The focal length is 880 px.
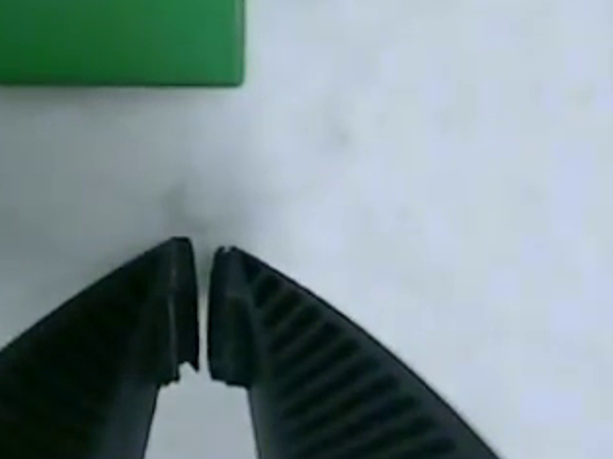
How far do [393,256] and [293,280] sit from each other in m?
0.01

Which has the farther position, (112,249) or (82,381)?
(112,249)

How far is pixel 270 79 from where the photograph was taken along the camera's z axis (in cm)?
11.1

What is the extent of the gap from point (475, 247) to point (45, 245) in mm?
59

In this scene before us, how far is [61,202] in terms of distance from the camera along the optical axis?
0.12 meters

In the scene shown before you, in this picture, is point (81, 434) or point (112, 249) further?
point (112, 249)

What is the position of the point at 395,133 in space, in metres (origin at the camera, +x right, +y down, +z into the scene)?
(0.012, -0.012, 0.114)

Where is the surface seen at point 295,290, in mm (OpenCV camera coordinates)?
(-1, 8, 115)

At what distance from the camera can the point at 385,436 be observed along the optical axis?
9.4cm

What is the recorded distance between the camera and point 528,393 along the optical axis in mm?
133

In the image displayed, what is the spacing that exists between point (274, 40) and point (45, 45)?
0.03 m

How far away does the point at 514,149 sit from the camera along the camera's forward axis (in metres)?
0.12

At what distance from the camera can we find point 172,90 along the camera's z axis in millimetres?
111

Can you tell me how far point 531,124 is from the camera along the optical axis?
0.376 ft

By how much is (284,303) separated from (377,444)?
2.5cm

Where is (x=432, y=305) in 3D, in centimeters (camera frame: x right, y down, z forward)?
(1.8, 1.1, 12.6)

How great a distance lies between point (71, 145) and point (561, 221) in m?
0.07

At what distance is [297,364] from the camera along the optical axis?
0.10 metres

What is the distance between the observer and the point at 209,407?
133mm
